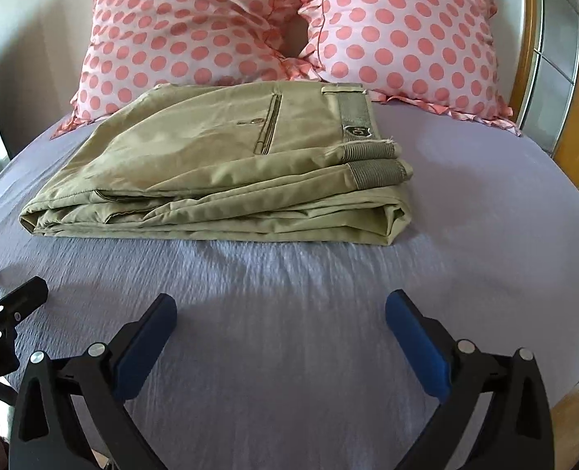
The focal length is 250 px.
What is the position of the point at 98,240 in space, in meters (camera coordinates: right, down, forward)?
(-0.137, 0.005, 0.143)

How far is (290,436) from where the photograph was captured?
76mm

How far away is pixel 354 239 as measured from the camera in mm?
142

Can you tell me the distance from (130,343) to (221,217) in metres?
0.086

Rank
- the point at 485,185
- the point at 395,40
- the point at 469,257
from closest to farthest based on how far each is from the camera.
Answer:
the point at 469,257 < the point at 485,185 < the point at 395,40

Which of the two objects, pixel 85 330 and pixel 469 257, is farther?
pixel 469 257

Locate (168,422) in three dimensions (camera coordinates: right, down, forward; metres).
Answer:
(-0.050, 0.080, 0.075)

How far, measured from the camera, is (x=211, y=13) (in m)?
0.299

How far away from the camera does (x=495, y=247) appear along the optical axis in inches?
5.48

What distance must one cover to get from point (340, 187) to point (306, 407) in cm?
11.0

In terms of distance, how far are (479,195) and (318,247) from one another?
0.168 meters

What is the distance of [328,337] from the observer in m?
0.106

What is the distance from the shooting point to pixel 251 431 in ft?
0.252

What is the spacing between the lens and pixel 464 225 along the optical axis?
0.153m

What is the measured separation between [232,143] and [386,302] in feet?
0.492

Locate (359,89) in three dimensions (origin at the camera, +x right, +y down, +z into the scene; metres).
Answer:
(0.083, -0.168, 0.248)

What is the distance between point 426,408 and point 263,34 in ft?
1.815

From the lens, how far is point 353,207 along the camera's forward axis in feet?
0.448

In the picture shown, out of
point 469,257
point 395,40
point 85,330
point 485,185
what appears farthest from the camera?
point 395,40

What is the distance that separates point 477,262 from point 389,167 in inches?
3.43

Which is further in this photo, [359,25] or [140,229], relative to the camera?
[359,25]

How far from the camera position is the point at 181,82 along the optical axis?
323 mm

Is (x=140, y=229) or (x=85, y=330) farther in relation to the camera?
(x=140, y=229)
